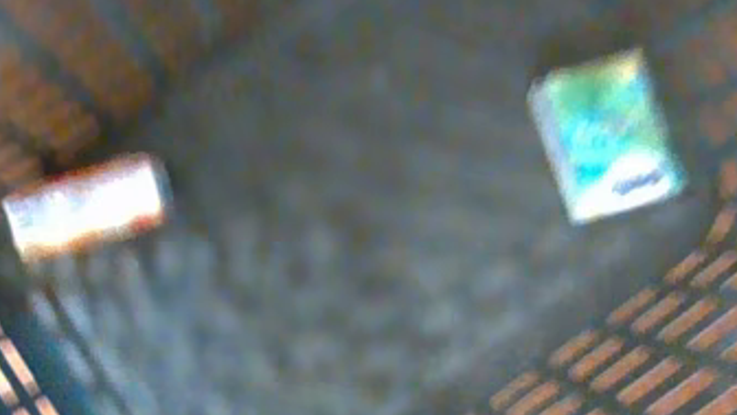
How far away does point x=606, y=279 sit from the point where this was shot?
[A] 100.1 cm [B] 39.5 cm [C] 62.9 cm
[B] 39.5 cm
Guess how far point x=363, y=330 is from the lens.
[A] 211.7 cm [B] 119.7 cm [C] 67.7 cm [D] 38.3 cm
[D] 38.3 cm
I want to know how far point x=604, y=84 is from the camera.
[A] 40.5 cm [B] 18.5 cm
[A] 40.5 cm
Quick one: depth of point x=584, y=293?
[A] 132.8 cm [B] 39.4 cm [C] 72.3 cm [D] 243.9 cm
[B] 39.4 cm
What's the depth of point x=591, y=71 in this frame?
[A] 19.2 cm [B] 40.5 cm
[B] 40.5 cm
What's the as-the-crow-flies distance from point x=610, y=172 to point x=591, y=71?
[A] 3.0 cm [B] 5.6 cm
[B] 5.6 cm
